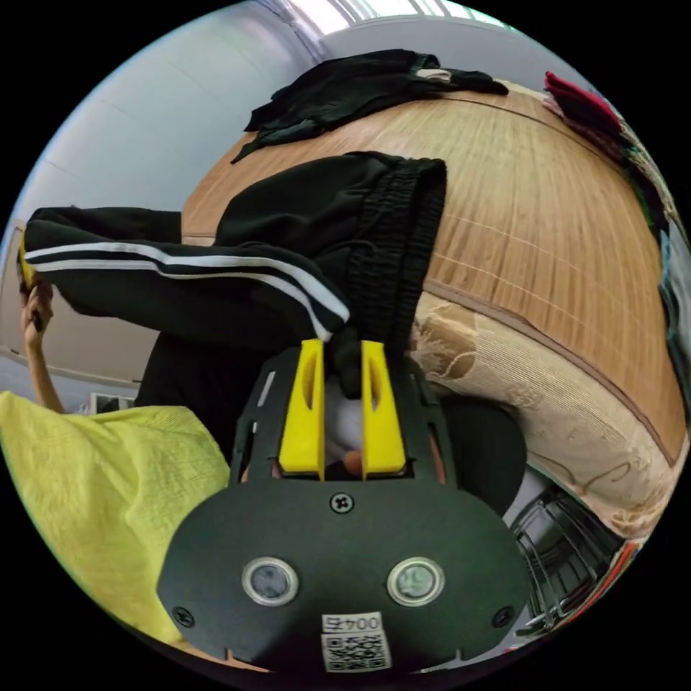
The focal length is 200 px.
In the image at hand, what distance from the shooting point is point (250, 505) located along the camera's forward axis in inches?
1.62

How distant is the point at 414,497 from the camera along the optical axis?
0.04 metres

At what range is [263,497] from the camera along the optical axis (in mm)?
44

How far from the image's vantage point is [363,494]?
45 mm

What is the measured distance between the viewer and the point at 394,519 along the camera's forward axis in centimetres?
3.9

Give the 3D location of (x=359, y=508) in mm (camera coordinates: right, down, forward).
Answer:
(4, 41, 42)

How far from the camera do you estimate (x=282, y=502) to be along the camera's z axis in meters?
0.04

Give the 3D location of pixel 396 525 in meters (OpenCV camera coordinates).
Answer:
(0.013, 0.044, 0.038)

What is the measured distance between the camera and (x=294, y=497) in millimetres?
44

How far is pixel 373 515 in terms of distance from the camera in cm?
4.1

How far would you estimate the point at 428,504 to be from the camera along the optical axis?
0.136ft

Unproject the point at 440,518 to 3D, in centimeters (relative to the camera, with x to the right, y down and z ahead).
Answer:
(2.5, 4.4, 3.8)
